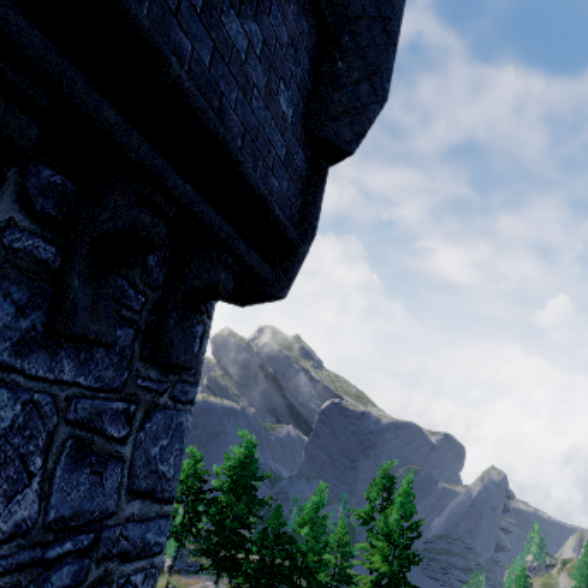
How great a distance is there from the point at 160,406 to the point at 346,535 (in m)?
55.2

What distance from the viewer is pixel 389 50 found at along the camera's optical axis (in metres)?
5.33

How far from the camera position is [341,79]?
5.04 meters

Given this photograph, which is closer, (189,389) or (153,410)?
(153,410)

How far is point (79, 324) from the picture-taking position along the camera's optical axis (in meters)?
2.84

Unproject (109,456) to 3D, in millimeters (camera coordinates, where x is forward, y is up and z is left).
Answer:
(3466, -1059, 1175)

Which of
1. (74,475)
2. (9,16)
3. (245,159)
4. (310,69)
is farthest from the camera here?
(310,69)

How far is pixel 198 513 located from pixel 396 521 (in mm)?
14190

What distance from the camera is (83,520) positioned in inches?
129

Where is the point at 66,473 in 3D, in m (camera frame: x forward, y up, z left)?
(3.09, -1.04, 1.29)

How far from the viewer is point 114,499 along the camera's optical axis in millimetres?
3555

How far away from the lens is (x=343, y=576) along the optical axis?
51013mm

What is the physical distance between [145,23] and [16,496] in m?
2.28

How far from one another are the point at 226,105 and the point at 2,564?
277cm

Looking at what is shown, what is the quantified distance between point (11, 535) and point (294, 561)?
3533 centimetres

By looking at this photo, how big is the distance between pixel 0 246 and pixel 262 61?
2121 mm

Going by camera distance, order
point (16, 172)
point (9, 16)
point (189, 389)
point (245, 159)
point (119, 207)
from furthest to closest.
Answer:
point (189, 389)
point (245, 159)
point (119, 207)
point (16, 172)
point (9, 16)

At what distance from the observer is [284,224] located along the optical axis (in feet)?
14.7

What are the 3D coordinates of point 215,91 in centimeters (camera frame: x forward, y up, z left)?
(332, 108, 42)

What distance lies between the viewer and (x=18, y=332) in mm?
2712

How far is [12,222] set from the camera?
2.66 m

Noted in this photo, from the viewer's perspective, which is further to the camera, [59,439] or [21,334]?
[59,439]

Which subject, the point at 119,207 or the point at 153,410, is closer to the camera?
the point at 119,207
